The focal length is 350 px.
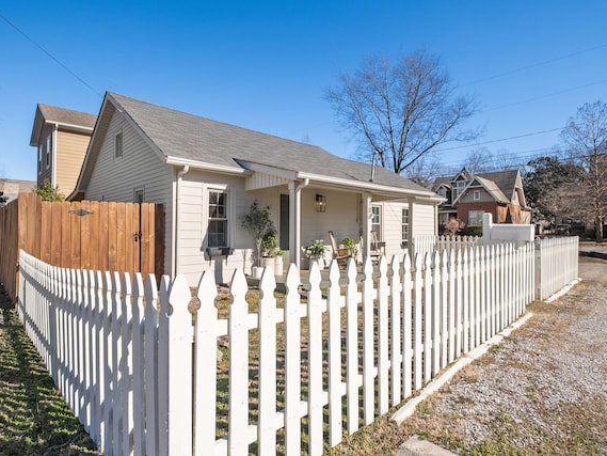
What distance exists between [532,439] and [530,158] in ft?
163

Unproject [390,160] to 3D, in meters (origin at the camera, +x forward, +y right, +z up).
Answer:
(26.44, 6.67, 5.13)

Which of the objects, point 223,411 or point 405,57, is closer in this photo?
point 223,411

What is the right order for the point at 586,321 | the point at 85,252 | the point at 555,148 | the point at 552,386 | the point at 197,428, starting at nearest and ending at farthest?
the point at 197,428, the point at 552,386, the point at 586,321, the point at 85,252, the point at 555,148

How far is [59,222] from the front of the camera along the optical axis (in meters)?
6.72

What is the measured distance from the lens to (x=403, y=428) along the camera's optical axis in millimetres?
2449

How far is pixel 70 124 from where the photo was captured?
631 inches

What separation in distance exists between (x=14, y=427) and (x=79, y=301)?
3.17 ft

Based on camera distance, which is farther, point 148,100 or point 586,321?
point 148,100

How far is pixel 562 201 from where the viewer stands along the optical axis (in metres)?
31.2

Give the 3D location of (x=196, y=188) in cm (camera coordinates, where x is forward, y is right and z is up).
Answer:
(831, -256, 95)

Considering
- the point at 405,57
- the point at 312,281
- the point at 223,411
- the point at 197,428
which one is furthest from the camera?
the point at 405,57

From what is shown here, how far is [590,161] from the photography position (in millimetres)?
29060

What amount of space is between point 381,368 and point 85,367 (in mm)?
2127

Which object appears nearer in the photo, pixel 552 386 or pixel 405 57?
pixel 552 386

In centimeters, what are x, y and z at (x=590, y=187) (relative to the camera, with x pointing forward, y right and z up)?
(2934, 2429, 344)

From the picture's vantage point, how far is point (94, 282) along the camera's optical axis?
2.30 metres

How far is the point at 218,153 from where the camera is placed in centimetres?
920

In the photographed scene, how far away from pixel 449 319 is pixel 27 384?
159 inches

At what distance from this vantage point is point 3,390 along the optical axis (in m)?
3.03

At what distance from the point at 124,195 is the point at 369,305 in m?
9.93

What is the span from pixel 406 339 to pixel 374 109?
25.1 meters

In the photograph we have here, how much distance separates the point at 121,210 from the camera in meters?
7.84
